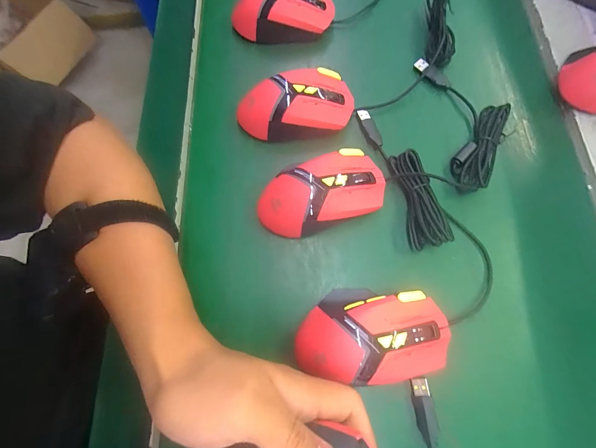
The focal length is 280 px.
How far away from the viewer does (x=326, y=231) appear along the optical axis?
0.277 metres

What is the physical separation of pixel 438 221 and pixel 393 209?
1.67 inches

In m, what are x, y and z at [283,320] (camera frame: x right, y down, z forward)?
(-0.013, 0.087, 0.257)

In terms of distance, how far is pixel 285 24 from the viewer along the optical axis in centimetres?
33.4

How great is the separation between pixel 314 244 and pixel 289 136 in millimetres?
119

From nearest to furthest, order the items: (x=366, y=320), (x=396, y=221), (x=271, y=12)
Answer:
(x=366, y=320) → (x=396, y=221) → (x=271, y=12)

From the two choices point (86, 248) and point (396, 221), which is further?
point (396, 221)

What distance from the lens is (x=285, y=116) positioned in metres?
0.284

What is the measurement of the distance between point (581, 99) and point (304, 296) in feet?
1.210

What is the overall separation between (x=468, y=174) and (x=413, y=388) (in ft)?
0.671

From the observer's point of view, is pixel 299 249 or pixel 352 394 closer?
pixel 352 394

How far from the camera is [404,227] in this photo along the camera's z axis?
278 millimetres

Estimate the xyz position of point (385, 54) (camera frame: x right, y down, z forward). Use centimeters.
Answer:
(12.4, -23.9, 40.3)

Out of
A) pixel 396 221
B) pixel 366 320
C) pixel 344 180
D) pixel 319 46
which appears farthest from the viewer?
pixel 319 46

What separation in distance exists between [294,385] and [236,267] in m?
0.136

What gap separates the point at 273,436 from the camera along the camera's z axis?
0.138 m

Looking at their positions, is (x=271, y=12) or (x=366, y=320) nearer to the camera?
(x=366, y=320)

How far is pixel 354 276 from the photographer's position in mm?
267

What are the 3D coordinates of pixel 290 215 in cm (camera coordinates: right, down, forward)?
(-0.7, -0.8, 26.1)

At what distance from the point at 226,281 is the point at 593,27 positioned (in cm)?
53.8

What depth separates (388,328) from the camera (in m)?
0.215

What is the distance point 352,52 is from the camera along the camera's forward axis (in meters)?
0.382

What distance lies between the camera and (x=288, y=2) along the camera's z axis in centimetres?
33.5
